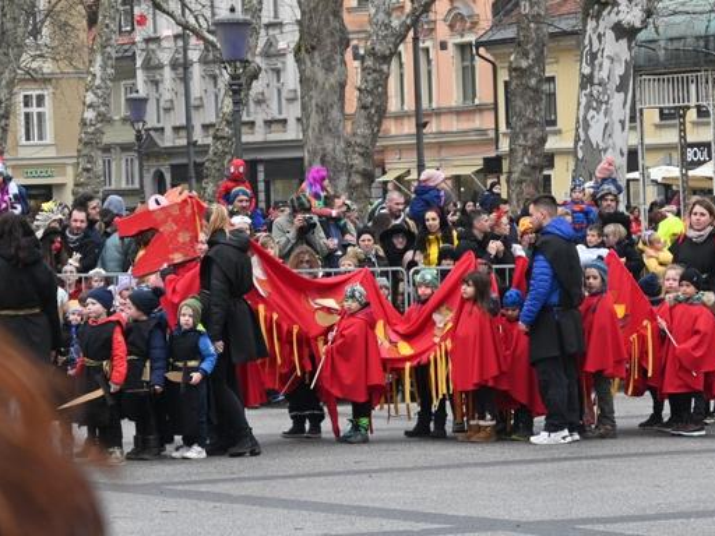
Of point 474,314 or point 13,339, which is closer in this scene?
point 13,339

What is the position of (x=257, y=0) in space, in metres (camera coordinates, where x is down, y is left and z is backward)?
(-5.70, 2.13, -52.16)

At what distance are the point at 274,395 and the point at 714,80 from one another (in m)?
17.4

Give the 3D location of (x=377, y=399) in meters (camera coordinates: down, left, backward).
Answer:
(0.94, -0.14, -17.31)

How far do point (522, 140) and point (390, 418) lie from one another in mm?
26596

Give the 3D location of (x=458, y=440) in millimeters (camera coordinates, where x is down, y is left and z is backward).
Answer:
(1216, -714, -17188)

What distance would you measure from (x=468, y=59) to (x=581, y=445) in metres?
60.3

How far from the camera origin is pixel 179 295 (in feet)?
55.4

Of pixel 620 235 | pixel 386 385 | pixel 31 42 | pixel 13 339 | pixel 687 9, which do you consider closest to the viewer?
pixel 13 339

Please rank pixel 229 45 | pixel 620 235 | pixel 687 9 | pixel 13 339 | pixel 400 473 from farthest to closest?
pixel 687 9
pixel 229 45
pixel 620 235
pixel 400 473
pixel 13 339

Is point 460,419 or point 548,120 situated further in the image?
point 548,120

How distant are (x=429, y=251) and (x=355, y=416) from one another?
5.80 meters

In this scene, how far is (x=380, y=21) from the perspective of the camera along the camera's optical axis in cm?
3761

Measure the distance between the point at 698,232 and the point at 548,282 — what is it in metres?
2.29

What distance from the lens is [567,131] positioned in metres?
72.7

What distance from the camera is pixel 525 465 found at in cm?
1490

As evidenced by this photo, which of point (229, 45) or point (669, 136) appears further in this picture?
point (669, 136)

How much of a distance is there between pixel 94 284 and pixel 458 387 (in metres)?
3.03

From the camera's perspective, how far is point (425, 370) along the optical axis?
17.3 meters

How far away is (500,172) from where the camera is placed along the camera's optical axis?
41935 millimetres

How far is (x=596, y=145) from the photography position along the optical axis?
29.4 metres

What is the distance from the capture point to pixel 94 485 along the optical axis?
1.49 m

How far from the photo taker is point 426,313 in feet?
57.0
